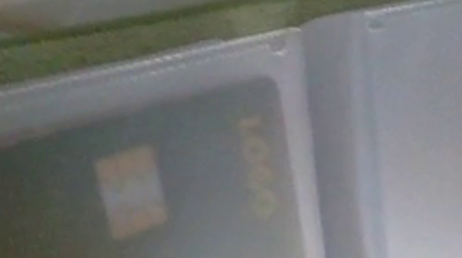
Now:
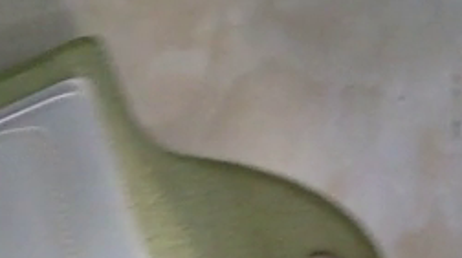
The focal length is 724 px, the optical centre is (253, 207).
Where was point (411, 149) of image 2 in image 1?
out of view
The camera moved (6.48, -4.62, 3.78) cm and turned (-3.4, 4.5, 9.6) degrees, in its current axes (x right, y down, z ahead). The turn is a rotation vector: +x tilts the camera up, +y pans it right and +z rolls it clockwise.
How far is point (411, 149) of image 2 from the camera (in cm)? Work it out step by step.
Match in image 1: out of view, so can't triangulate
Estimated depth ≈ 21.1 cm
